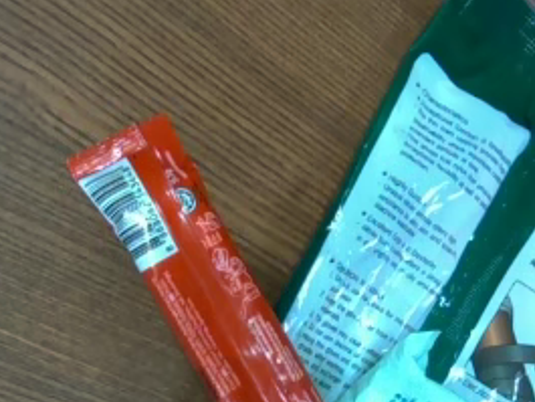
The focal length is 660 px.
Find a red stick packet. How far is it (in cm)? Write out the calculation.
Location: (134, 174)
Edge pixels: (208, 384), (287, 338)
Apparent size = sqrt((287 - 208)^2 + (384 - 338)^2) = 91 px
Real size: about 2.7 cm
Depth = focal length * real size / apparent size = 660 * 2.7 / 91 = 19.6 cm
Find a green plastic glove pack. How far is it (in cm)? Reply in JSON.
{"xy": [465, 275], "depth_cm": 23.0}
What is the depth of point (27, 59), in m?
0.183
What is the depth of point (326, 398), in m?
0.211
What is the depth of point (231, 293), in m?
0.192
